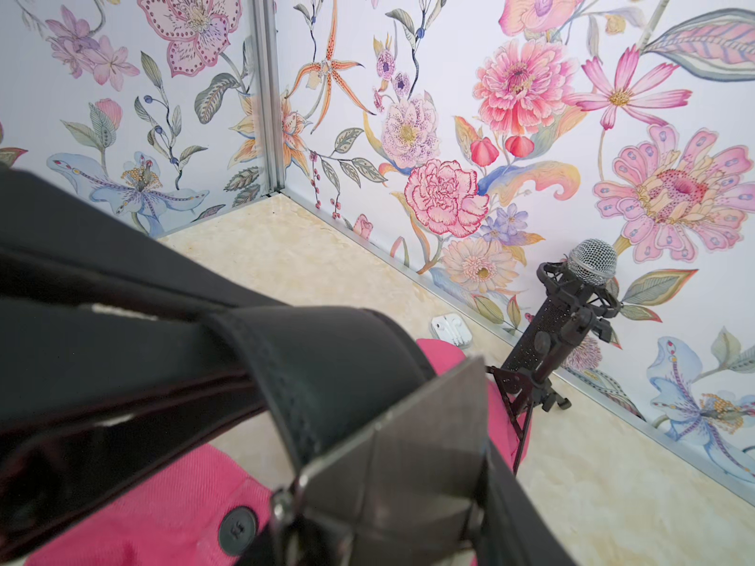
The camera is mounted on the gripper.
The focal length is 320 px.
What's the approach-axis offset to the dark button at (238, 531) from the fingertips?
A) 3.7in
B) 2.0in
A)
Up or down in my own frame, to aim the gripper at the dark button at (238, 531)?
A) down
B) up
A)
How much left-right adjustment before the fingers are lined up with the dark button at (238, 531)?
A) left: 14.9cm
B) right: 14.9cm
A)
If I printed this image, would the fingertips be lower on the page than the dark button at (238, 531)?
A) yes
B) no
B)
